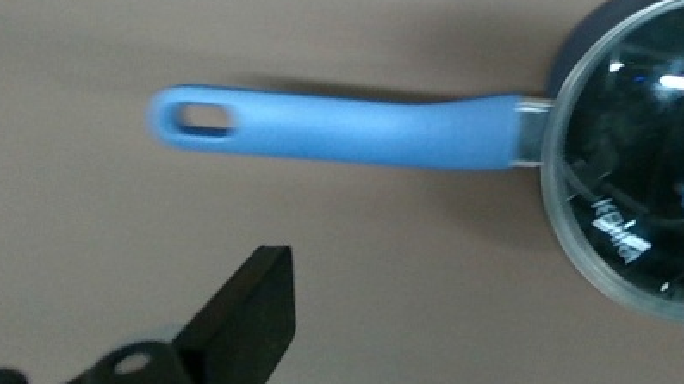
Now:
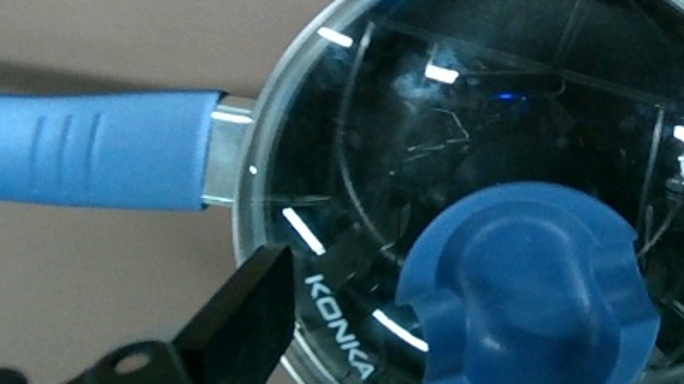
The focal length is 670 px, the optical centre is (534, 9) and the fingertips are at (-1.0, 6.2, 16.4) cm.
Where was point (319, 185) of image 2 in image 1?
[584, 150]
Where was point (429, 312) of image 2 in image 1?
out of view
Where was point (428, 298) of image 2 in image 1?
out of view
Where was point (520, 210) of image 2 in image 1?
out of view
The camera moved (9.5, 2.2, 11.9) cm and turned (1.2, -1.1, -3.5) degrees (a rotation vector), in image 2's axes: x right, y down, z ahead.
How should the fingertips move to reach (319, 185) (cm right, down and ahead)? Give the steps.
Same point in image 1: (584, 150)
Lens distortion: small
With the camera's turn undone = (584, 150) rotated by (-1.2, 1.1, 3.5) degrees = (588, 168)
Shift in x = 588 − 319 = 269 px
Pixels from centre = 588 − 534 = 54 px
Depth = (focal length × move right − pixels from centre × move ahead) / shift = (670 × 9.5 − 54 × 11.9) / 269 = (6365 − 642.6) / 269 = 5722.4 / 269 = 21.3 cm
Right of the camera = (x − centre x) × depth / focal length = (319 − 534) × 21.3 / 670 = -6.8 cm
Down from the camera = (y − centre y) × depth / focal length = (185 − 9) × 21.3 / 670 = 5.6 cm
From the fingertips = (right, down, depth) − fingertips = (-6.8, 5.6, 21.3) − (-1.0, 6.2, 16.4) = (-5.8, -0.6, 4.9) cm
Between the fingers? no
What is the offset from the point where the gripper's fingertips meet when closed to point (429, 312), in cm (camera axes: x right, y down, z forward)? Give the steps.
Same point in image 1: out of view, so can't triangulate
Depth ≈ 15.5 cm
Right of the camera = (x − centre x) × depth / focal length = (429 − 534) × 15.5 / 670 = -2.4 cm
Down from the camera = (y − centre y) × depth / focal length = (312 − 9) × 15.5 / 670 = 7.0 cm
From the fingertips = (right, down, depth) − fingertips = (-2.4, 7.0, 15.5) − (-1.0, 6.2, 16.4) = (-1.4, 0.8, -0.9) cm
Between the fingers? yes
